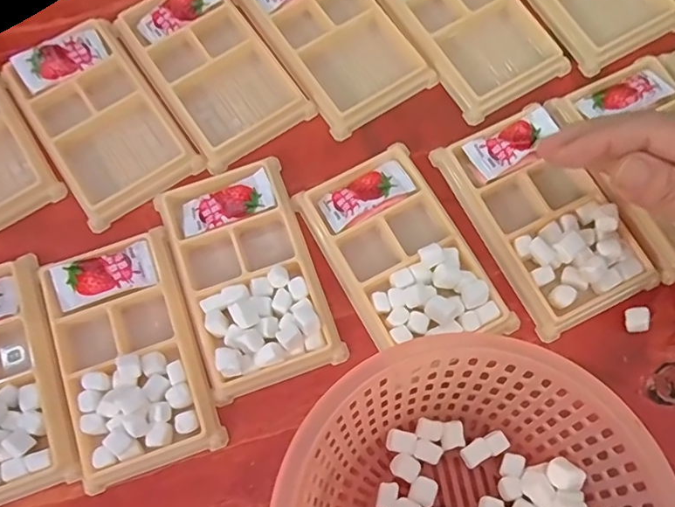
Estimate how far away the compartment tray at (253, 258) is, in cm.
30.1
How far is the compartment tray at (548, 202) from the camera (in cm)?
30.9
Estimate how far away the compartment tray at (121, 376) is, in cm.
29.2
